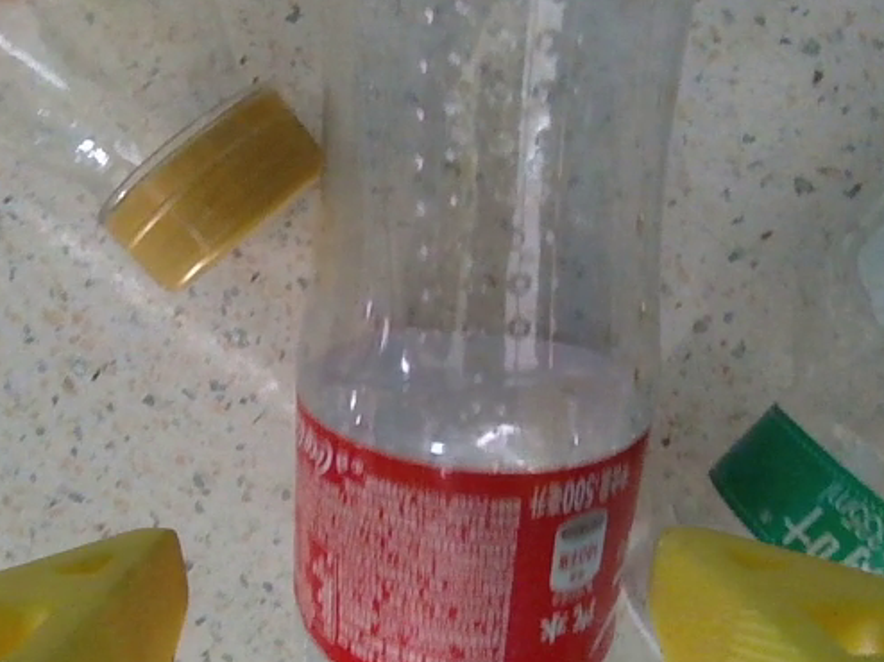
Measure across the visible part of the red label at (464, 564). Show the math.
Actual span ≈ 5.5 cm
Opposite edges: (295, 547), (617, 580)
Span in pixels = √((617 - 295)² + (580 - 547)²) = 324 px
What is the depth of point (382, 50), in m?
0.14
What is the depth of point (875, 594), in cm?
7.0
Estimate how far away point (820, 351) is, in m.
0.15
